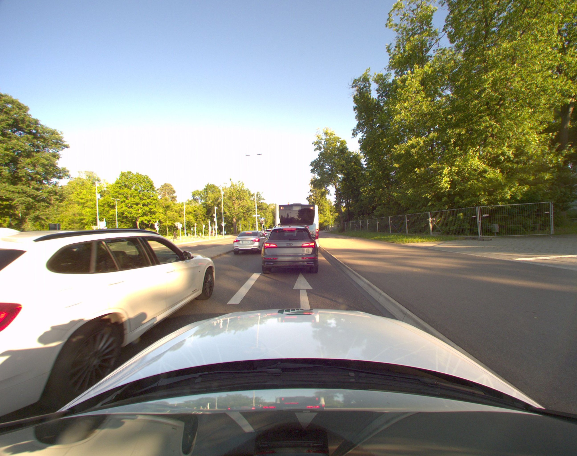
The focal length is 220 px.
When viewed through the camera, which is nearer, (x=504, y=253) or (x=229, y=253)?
(x=504, y=253)

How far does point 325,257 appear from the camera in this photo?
1110 centimetres

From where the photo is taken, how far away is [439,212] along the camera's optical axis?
17.4m

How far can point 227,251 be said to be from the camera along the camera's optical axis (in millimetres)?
14041

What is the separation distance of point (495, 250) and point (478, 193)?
26.6ft

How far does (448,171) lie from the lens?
53.9ft

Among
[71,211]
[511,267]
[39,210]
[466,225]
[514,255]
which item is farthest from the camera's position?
[71,211]

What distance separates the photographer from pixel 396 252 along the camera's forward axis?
9.86 meters

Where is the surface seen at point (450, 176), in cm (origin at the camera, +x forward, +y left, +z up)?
(1631, -1197, 371)

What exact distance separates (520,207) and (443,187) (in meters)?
4.41

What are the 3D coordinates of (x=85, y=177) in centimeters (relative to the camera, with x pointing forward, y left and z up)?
(6972, 6674, 1566)

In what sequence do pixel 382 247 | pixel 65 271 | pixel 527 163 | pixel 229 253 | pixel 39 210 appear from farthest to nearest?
pixel 39 210 > pixel 527 163 > pixel 229 253 > pixel 382 247 > pixel 65 271

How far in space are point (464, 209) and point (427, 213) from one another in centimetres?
300

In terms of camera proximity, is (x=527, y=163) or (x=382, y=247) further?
(x=527, y=163)

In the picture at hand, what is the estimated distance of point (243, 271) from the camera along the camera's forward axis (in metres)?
7.75

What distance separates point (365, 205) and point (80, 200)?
84.2 metres

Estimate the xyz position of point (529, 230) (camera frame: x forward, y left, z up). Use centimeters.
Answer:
(1562, -1714, -26)

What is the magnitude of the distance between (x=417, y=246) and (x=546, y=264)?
231 inches

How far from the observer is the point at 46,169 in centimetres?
2724

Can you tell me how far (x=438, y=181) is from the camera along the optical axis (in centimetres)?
1677

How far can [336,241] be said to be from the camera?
61.4 ft

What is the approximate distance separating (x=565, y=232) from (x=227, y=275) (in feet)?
70.4

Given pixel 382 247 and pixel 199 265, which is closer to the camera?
pixel 199 265
